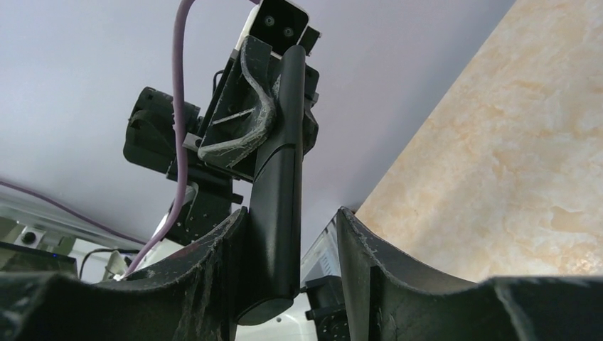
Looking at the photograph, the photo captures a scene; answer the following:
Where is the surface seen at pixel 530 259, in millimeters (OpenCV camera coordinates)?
(272, 104, 362)

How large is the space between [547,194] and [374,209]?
1.049 feet

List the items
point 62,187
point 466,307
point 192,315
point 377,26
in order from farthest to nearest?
point 62,187, point 377,26, point 192,315, point 466,307

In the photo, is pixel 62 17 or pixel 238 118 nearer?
pixel 238 118

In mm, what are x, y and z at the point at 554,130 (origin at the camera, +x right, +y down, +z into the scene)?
(331, -55, 399)

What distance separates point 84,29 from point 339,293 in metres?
0.583

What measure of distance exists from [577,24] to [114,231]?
0.907 metres

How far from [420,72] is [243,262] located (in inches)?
24.74

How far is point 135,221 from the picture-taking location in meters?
0.679

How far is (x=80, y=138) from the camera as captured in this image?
1.891 ft

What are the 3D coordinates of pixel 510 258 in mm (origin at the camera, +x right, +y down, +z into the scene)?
(262, 108, 382)

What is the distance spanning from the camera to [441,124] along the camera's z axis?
1.904 ft

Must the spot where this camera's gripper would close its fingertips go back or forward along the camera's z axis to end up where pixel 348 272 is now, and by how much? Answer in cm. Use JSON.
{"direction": "back", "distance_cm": 3.4}

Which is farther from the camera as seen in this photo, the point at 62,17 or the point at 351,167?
the point at 351,167

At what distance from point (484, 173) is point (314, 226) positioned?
0.420 m

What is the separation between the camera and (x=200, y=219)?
30.6 centimetres

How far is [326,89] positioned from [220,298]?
0.568m

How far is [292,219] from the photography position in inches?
4.39

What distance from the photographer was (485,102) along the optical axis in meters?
0.514

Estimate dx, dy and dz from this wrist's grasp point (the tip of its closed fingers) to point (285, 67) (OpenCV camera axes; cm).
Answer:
(-0.5, -8.1, 2.7)

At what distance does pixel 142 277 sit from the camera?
0.226 ft

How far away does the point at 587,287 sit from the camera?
0.112ft

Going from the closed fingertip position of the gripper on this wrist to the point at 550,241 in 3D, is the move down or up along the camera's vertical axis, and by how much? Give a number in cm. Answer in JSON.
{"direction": "down", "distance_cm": 5.9}

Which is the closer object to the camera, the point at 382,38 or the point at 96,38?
the point at 96,38

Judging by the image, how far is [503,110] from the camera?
0.477 m

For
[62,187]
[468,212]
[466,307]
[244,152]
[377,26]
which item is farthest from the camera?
[62,187]

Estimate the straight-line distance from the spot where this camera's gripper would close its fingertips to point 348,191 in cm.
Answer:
60.5
